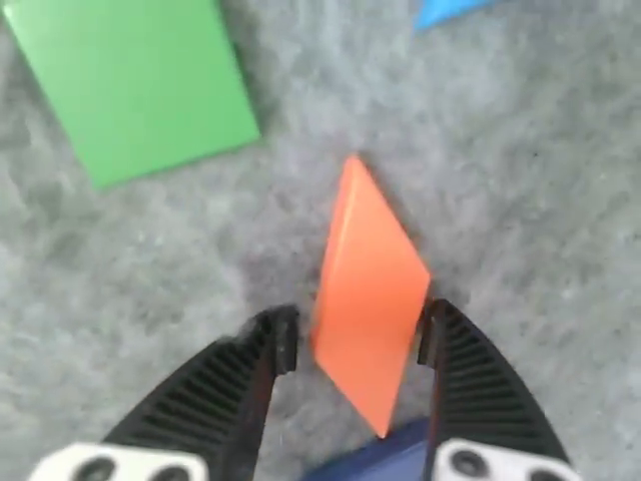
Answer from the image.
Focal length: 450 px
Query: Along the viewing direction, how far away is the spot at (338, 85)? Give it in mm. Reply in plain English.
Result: Around 98 millimetres.
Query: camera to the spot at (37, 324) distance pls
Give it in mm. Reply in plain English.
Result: I'd estimate 109 millimetres.
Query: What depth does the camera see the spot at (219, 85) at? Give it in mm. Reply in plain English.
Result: 86 millimetres.
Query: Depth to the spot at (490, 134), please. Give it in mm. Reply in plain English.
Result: Roughly 106 millimetres from the viewpoint.
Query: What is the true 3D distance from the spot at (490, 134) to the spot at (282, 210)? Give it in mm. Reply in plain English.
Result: Somewhere around 52 millimetres.
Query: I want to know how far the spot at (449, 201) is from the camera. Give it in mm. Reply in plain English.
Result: Approximately 110 millimetres.
